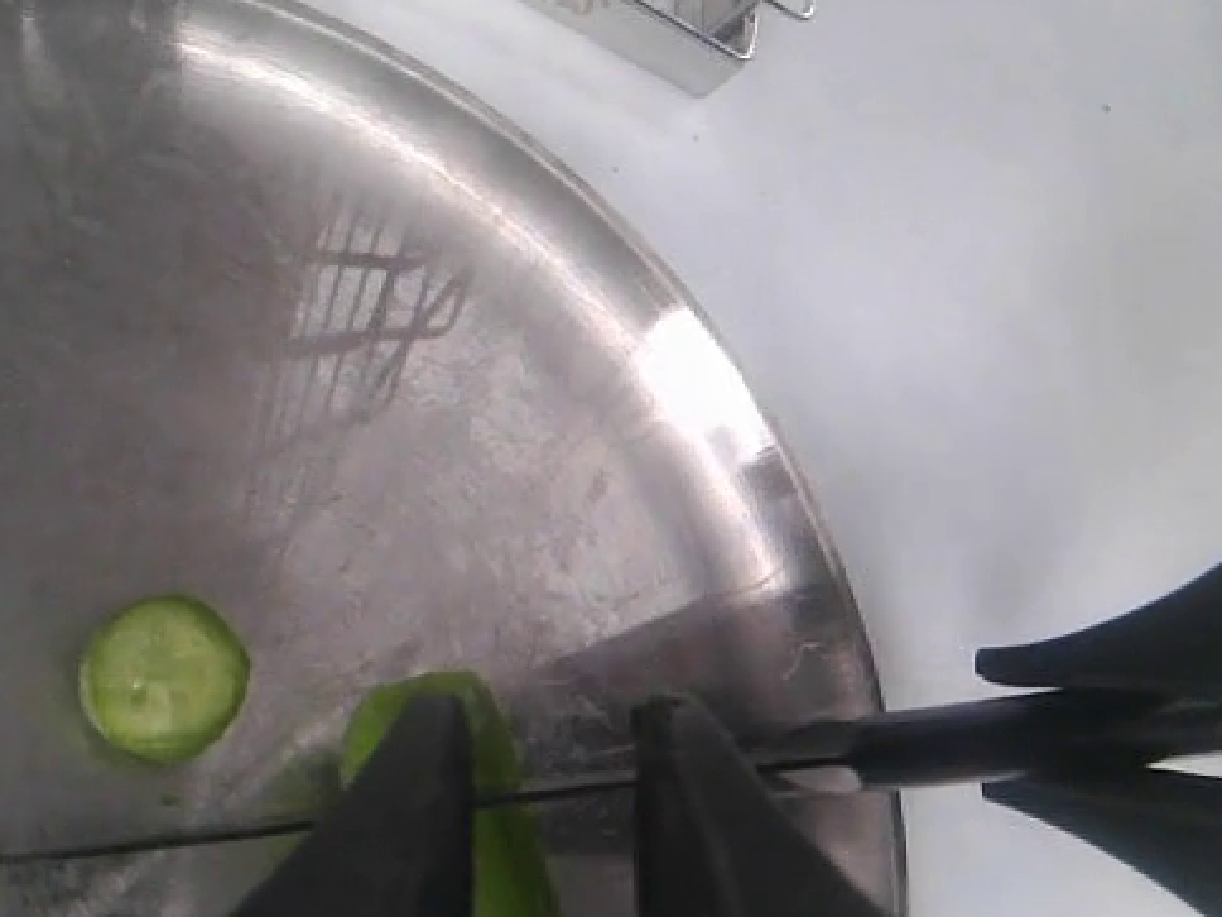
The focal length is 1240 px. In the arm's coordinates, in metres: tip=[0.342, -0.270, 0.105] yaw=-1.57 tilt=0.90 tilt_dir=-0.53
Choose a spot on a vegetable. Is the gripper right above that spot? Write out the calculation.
Vegetable: pixel (167, 665)
Spot straight below the gripper: (268, 840)
Gap right in the image ≈ -0.020 m
Gap up in the image ≈ 0.021 m
Image right, in the arm's axes = (cos(yaw), sin(yaw)) = (cos(-1.57), sin(-1.57)) = (0.001, -1.000)
Image up, in the arm's axes = (-sin(yaw), cos(yaw)) = (1.000, 0.001)
Move = gap right × image right + gap up × image up = -0.020 × (0.001, -1.000) + 0.021 × (1.000, 0.001) = (0.021, 0.020) m
New position = tip + move = (0.342, -0.270) + (0.021, 0.020) = (0.363, -0.250) m
Distance to move = √(0.021² + 0.020²) = 0.029 m
Lined up (within 0.02 m)? 0.029 ≥ 0.02, so no
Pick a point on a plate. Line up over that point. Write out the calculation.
Plate: pixel (145, 286)
Spot straight below the gripper: (268, 840)
Gap right in the image ≈ -0.028 m
Gap up in the image ≈ 0.080 m
Image right, in the arm's axes = (cos(yaw), sin(yaw)) = (cos(-1.57), sin(-1.57)) = (0.001, -1.000)
Image up, in the arm's axes = (-sin(yaw), cos(yaw)) = (1.000, 0.001)
Move = gap right × image right + gap up × image up = -0.028 × (0.001, -1.000) + 0.080 × (1.000, 0.001) = (0.080, 0.028) m
New position = tip + move = (0.342, -0.270) + (0.080, 0.028) = (0.422, -0.242) m
Distance to move = √(0.080² + 0.028²) = 0.085 m
Lined up before the move (within 0.02 m)? 0.085 ≥ 0.02, so no
